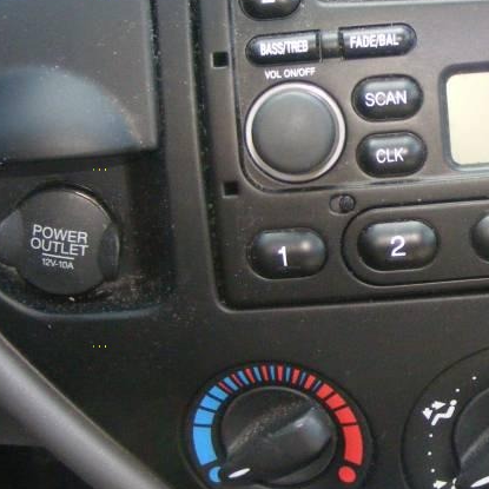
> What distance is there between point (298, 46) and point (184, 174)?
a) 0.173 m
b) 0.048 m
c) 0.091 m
b) 0.048 m
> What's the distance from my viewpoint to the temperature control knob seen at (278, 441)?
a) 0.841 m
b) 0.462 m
b) 0.462 m
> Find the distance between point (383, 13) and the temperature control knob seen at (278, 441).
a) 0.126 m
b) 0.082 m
a) 0.126 m
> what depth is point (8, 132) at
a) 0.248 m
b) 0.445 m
b) 0.445 m
